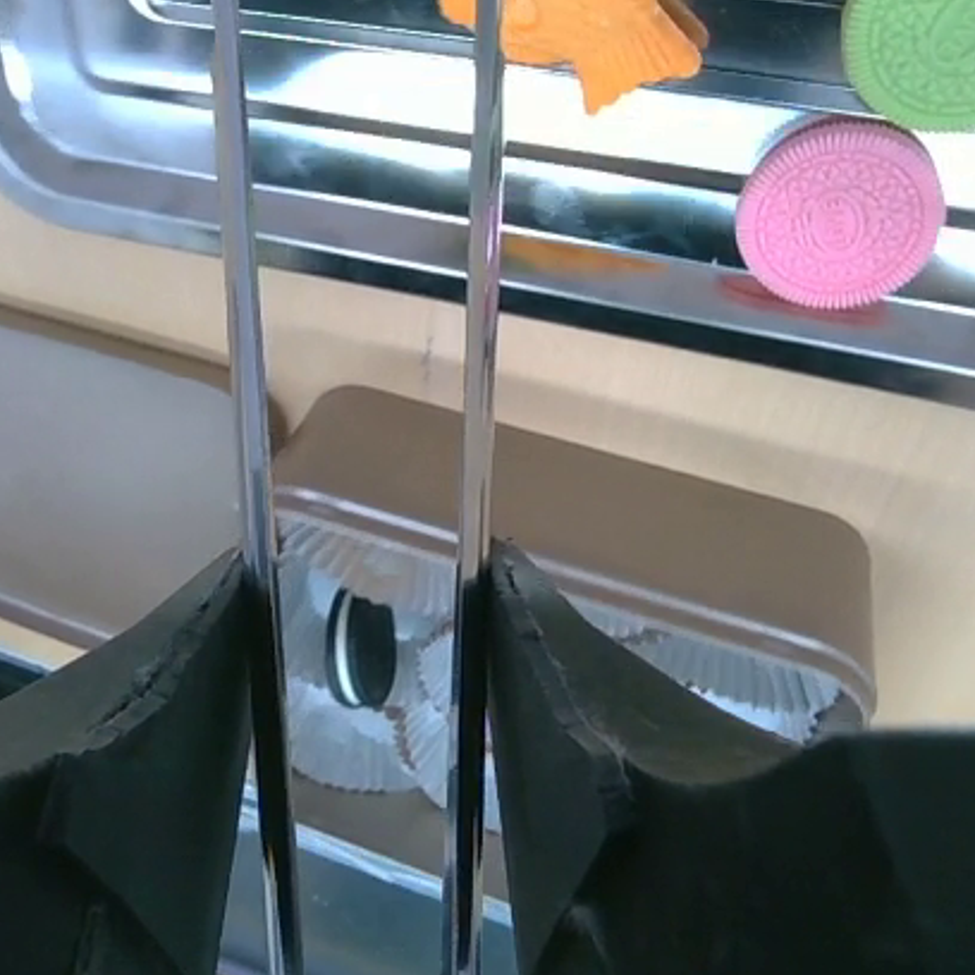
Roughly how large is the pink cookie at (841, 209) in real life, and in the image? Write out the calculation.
Actual span ~ 4.4 cm
Edges: (841, 118), (841, 307)
Span in the image = 307 - 118 = 189 px
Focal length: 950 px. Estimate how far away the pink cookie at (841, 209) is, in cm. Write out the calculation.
Depth = focal length * actual span / span in the image = 950 * 4.4 / 189 = 22.1 cm
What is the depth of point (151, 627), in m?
0.106
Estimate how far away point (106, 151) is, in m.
0.280
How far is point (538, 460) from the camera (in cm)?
28.2
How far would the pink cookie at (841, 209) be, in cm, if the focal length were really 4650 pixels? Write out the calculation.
Depth = focal length * actual span / span in the image = 4650 * 4.4 / 189 = 108.3 cm
